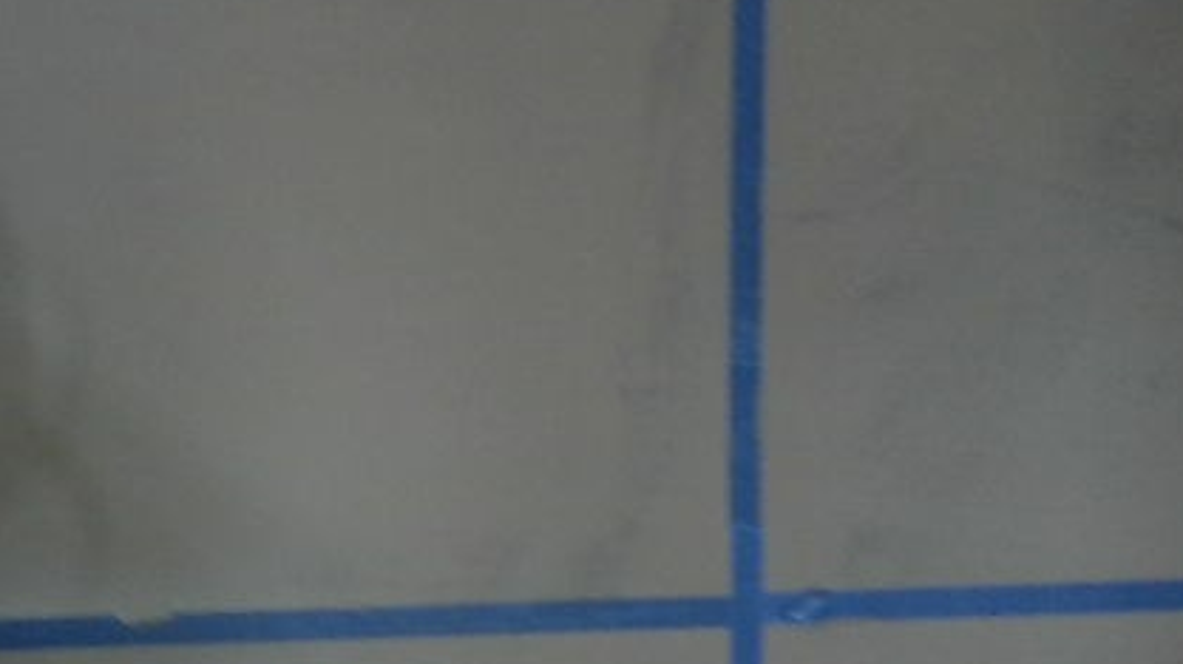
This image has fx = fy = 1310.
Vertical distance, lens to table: 15 in
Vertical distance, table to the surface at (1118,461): 0 in
